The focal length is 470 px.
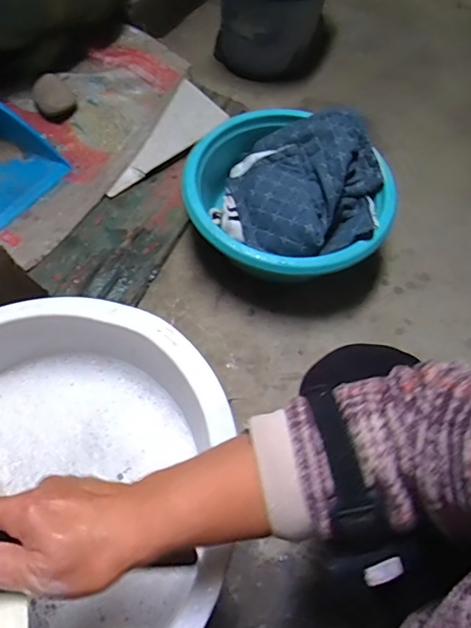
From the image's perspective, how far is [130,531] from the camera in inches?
12.78

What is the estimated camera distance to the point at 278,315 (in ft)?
3.098

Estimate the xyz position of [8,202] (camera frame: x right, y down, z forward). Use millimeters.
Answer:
(-467, -230, 936)

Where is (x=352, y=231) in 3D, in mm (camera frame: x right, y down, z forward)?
(212, -152, 861)

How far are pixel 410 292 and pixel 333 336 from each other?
22.4 centimetres

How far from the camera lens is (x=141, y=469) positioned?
1.776ft

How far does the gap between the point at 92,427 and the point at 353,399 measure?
0.344 metres

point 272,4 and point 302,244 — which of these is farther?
point 272,4

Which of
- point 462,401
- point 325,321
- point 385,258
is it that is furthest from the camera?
point 385,258

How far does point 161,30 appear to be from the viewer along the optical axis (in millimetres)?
1351

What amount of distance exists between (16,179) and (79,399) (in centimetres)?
61.6

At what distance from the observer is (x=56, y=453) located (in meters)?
0.548

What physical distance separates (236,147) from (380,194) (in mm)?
311

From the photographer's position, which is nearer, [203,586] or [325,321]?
[203,586]

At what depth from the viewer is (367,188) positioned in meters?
0.910

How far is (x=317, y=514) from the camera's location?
323 mm

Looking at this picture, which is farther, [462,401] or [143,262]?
[143,262]

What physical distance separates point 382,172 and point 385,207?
3.34 inches

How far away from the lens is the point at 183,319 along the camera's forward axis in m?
0.908

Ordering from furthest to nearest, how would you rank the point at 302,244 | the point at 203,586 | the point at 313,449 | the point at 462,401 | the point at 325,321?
the point at 325,321 → the point at 302,244 → the point at 203,586 → the point at 313,449 → the point at 462,401

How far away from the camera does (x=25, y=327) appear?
1.914 feet

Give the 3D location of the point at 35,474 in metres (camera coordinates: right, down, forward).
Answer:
(-0.221, 0.175, 0.539)

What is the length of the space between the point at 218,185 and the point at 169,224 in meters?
0.134
